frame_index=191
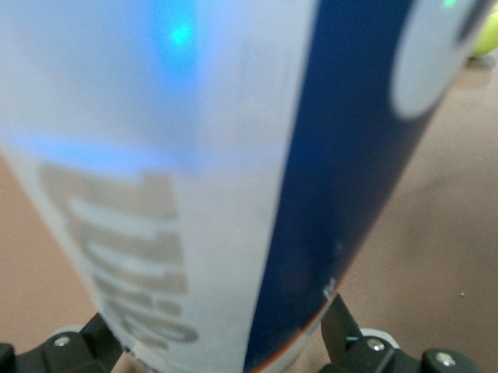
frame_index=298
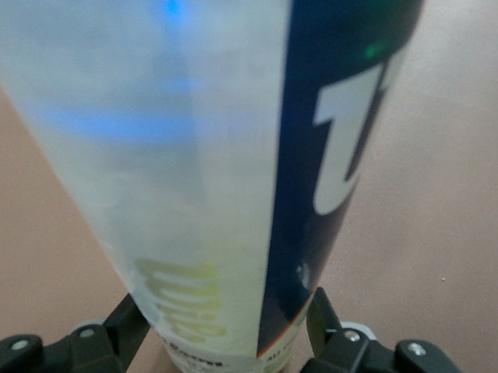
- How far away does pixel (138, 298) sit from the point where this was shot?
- 10.3 cm.
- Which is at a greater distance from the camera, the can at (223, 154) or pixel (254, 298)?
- Pixel (254, 298).
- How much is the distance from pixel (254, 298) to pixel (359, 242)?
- 17.1 cm.
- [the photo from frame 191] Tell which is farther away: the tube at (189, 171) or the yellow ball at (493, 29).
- The yellow ball.
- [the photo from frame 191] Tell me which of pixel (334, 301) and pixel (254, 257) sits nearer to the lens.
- Pixel (254, 257).
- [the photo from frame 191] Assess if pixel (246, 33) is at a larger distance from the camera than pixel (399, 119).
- No.
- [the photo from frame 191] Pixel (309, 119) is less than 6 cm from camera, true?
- No.
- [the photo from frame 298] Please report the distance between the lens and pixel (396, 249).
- 23.7 cm.
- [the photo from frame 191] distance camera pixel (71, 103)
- 10.9 cm.
